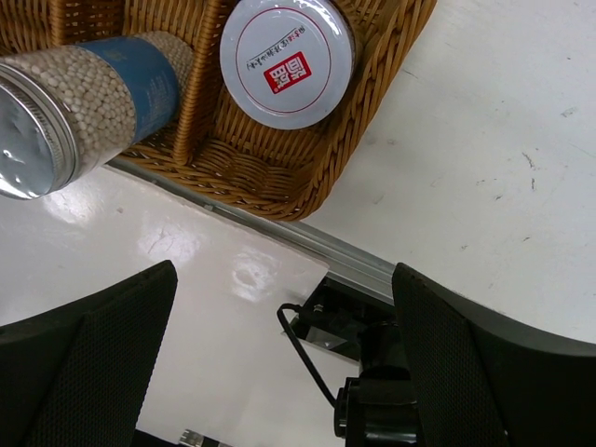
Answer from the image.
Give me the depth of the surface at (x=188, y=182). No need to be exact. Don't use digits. Ten inches.
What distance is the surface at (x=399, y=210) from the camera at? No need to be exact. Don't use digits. Thirteen inches.
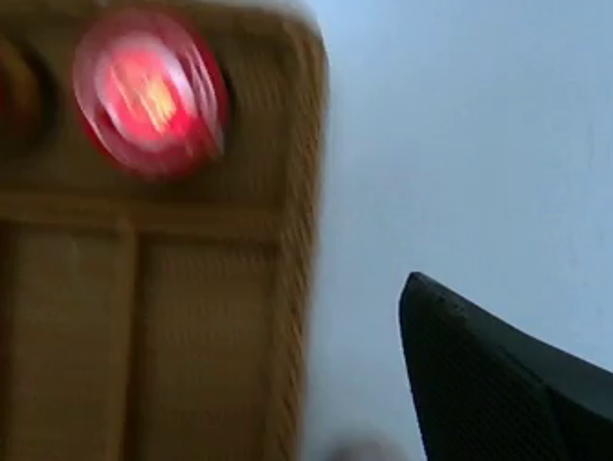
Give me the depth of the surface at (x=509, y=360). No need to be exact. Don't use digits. Four inches.
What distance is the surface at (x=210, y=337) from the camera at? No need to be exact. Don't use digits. Eighteen inches.
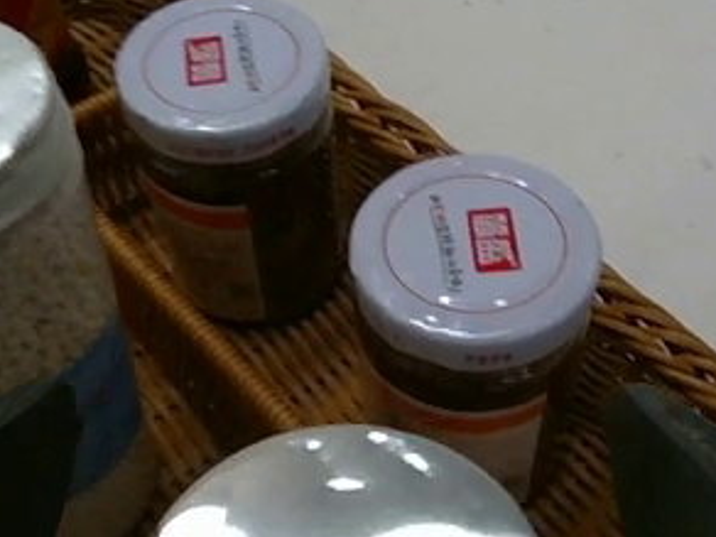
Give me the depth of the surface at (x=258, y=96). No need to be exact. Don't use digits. Eleven inches.
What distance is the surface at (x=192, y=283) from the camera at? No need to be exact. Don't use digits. Thirteen inches.
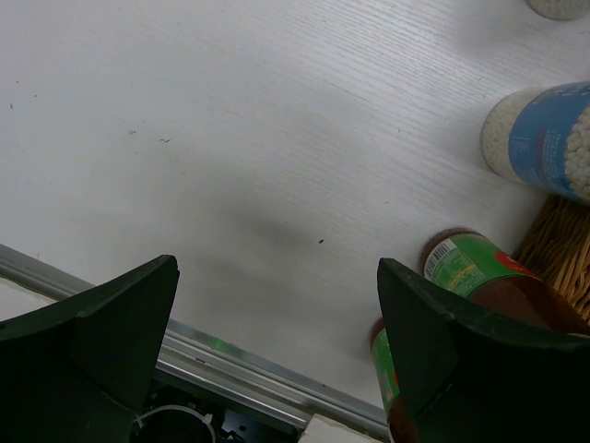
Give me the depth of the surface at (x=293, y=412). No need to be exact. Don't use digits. Thirteen inches.
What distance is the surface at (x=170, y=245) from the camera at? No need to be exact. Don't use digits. Eleven inches.
